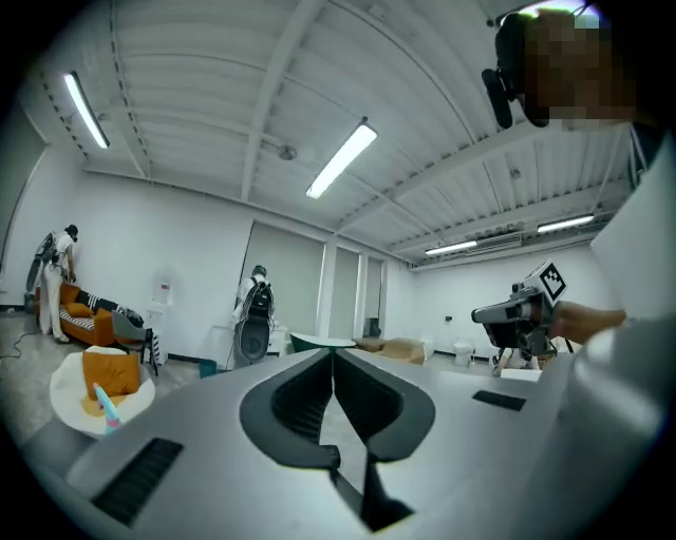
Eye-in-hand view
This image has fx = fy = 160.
Measured from the camera, the spot at pixel (468, 312) sits behind the spot at pixel (394, 172) by 5.3 feet.
The distance from the camera to the spot at pixel (429, 160) is 5.3 feet.
The range offset of the spot at pixel (263, 218) beyond the spot at pixel (318, 195) is 2.8 feet.
